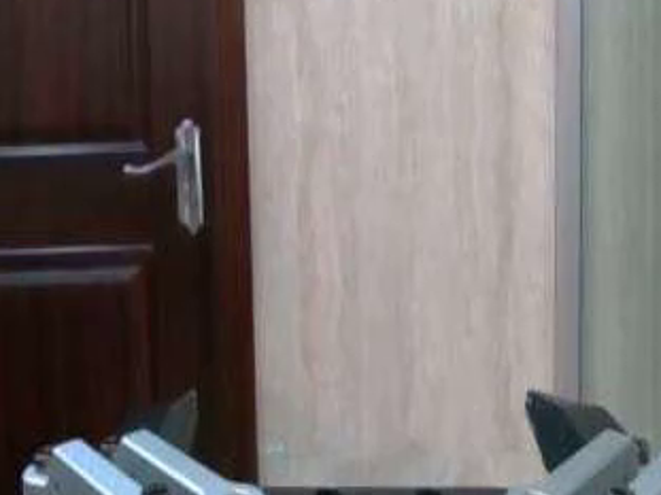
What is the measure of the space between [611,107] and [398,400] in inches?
19.21

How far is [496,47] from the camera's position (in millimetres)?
1105

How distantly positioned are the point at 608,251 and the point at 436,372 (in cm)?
30.9

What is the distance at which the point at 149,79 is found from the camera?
46.65 inches

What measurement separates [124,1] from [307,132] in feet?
1.23

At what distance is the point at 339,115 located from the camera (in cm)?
110.9

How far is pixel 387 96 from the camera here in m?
1.11

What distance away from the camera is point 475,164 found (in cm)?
112.1

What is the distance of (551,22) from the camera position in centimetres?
110.3

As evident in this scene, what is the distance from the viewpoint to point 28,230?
120.5 centimetres

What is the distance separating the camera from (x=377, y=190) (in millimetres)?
1120

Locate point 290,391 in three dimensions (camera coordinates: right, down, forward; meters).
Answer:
(-0.067, 0.176, 1.145)

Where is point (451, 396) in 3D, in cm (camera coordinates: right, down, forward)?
(20.1, 18.2, 115.2)

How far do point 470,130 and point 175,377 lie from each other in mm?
609

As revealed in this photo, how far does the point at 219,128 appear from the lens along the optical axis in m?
1.08

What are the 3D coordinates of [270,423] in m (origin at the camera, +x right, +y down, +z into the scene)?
(-0.099, 0.216, 1.149)

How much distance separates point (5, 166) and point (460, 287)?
804mm

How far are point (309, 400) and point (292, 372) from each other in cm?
4.5
